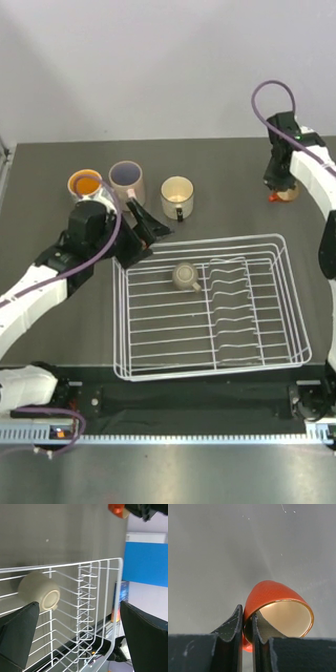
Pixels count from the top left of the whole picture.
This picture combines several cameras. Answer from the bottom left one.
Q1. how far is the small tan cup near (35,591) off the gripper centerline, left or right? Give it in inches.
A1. Lining my fingers up with the small tan cup near (35,591) takes a sideways move of 2.8 inches left.

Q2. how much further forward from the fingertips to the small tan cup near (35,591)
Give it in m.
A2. Moving straight along its axis, the tool tip reaches the level of the small tan cup near (35,591) after 0.058 meters.

